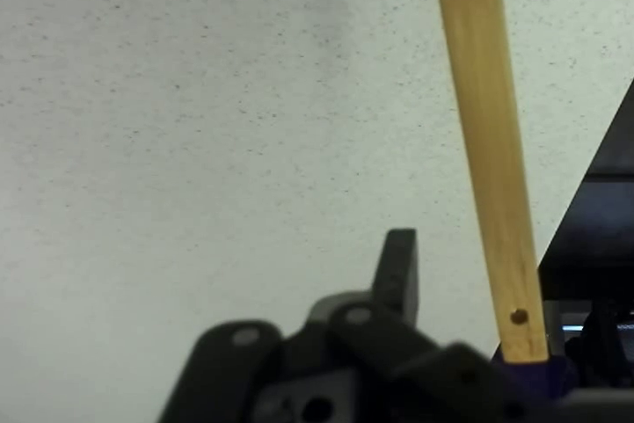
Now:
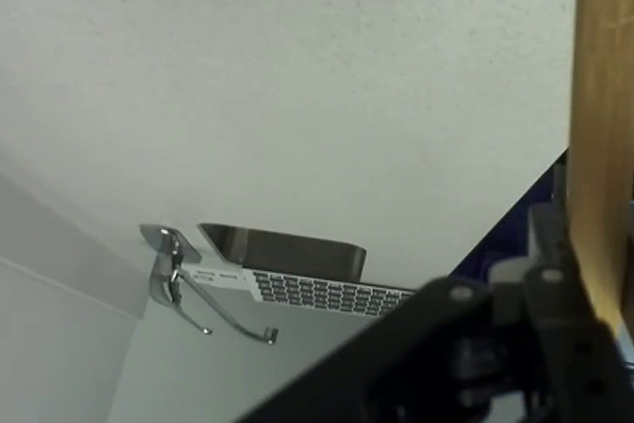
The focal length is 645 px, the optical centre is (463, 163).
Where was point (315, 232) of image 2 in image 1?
hidden
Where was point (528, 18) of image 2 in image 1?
[460, 154]
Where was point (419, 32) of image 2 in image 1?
[360, 185]
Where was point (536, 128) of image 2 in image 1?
hidden
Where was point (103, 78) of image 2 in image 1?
[55, 287]
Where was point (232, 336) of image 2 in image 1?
out of view
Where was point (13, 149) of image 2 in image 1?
out of view
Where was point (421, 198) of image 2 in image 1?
hidden
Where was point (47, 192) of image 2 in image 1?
out of view
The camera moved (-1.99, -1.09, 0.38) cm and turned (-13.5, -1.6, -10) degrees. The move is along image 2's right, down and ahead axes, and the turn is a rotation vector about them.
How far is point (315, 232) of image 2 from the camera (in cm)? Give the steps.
Same point in image 1: hidden, so can't triangulate
Estimated depth ≈ 88.8 cm
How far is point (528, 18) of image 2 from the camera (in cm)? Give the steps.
Same point in image 1: (460, 154)
Lens distortion: small
Without the rotation = (460, 154) rotated by (13.5, 1.6, 10) degrees = (493, 1)
Parallax in x = 493 - 528 = -35 px
Pixels from centre = 493 - 463 = 30 px
Depth = (focal length * move right - pixels from centre * move ahead) / parallax = (645 * (-1.99) - 30 * 0.38) / (-35) = (-1283.55 - 11.4) / (-35) = -1294.95 / (-35) = 37.0 cm
